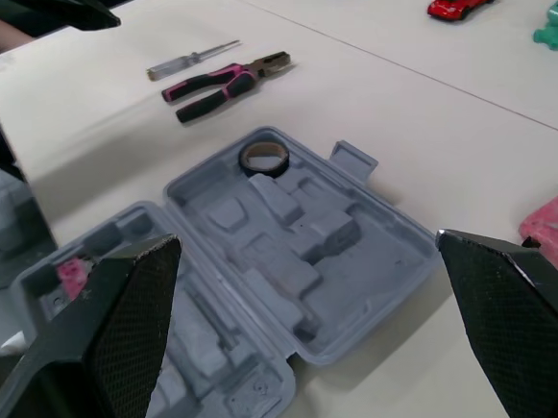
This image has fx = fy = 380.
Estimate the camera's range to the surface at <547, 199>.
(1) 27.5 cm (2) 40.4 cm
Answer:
1
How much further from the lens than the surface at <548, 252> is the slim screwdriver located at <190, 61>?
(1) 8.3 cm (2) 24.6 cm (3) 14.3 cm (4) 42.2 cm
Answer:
2
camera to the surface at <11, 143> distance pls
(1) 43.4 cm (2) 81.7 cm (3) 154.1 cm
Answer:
1
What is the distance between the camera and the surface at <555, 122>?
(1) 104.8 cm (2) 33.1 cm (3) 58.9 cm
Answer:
2
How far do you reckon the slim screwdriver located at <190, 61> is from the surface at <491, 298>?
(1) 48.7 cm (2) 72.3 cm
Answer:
1
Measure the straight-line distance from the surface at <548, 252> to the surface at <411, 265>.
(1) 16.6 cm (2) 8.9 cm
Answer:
2
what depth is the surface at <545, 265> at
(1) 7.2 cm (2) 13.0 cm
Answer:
1
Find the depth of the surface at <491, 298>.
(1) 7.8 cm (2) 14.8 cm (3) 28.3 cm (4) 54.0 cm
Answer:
1
